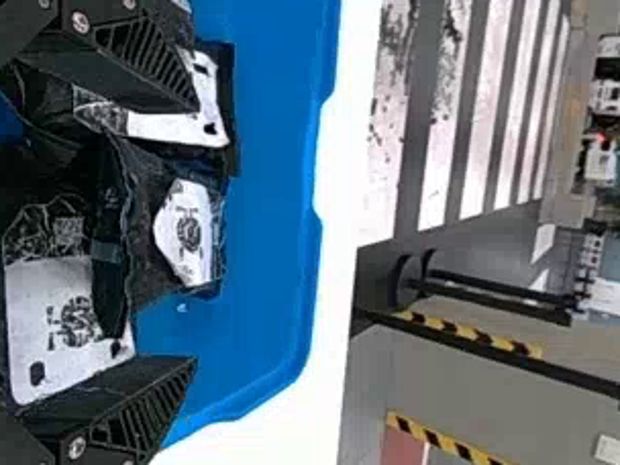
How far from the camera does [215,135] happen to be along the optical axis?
26.4 centimetres

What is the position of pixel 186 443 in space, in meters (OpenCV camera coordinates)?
(-0.095, 0.164, 0.351)

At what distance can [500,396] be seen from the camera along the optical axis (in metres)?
2.188

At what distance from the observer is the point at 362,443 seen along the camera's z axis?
7.957 ft

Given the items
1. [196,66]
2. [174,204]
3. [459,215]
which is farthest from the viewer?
[459,215]

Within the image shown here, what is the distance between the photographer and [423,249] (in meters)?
2.694

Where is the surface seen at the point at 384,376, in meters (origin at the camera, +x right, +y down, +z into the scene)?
(0.432, 0.833, 2.514)

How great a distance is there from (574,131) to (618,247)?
600.5 centimetres

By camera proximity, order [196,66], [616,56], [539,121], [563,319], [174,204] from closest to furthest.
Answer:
[174,204] → [196,66] → [563,319] → [539,121] → [616,56]

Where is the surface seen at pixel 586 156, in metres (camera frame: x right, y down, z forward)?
(5.277, -1.471, 7.900)

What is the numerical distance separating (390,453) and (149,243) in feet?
9.920

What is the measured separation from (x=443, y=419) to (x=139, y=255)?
2560 millimetres

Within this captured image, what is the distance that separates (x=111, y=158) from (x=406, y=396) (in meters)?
2.614

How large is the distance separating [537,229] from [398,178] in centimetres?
466.4

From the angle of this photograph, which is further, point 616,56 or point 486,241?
point 616,56

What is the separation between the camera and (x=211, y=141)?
0.259 m

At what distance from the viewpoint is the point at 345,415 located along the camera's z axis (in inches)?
87.38

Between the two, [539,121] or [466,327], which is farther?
[539,121]

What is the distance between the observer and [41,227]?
0.212m

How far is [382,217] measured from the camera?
218.1cm

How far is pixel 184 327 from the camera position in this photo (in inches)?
12.50

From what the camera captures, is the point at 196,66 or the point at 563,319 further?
the point at 563,319

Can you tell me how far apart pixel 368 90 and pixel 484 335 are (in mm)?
2125
